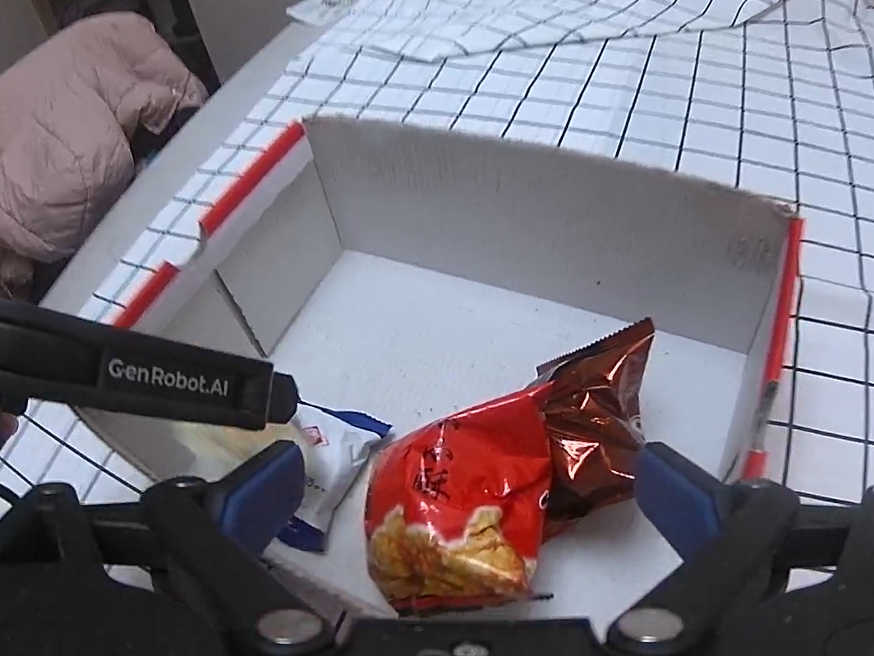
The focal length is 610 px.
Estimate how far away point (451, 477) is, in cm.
21.6
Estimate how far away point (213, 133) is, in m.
0.548
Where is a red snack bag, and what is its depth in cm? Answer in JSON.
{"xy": [455, 495], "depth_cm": 21.2}
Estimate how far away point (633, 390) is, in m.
0.266
